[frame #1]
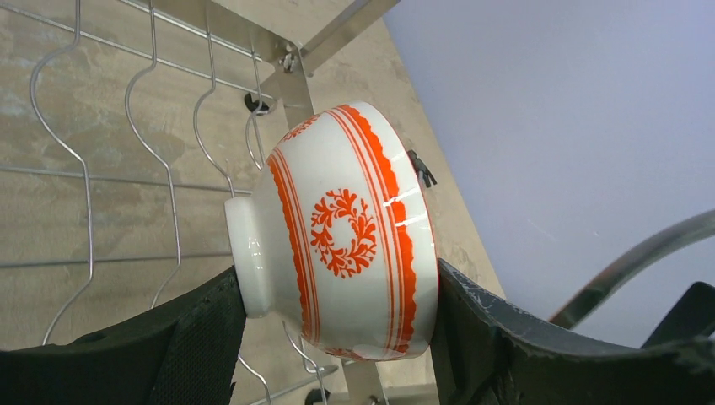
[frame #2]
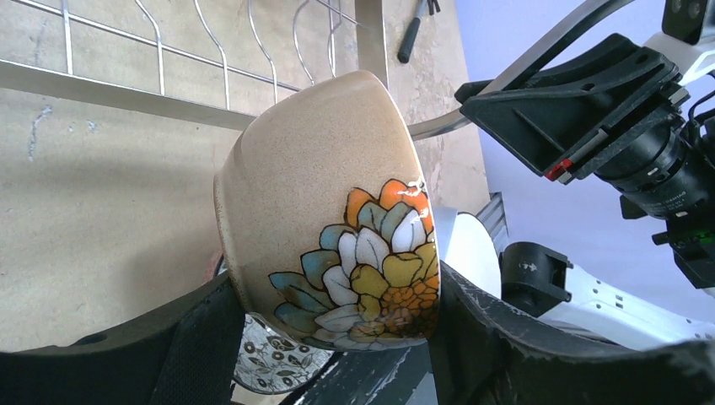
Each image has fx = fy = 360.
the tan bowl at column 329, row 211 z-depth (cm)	10.2
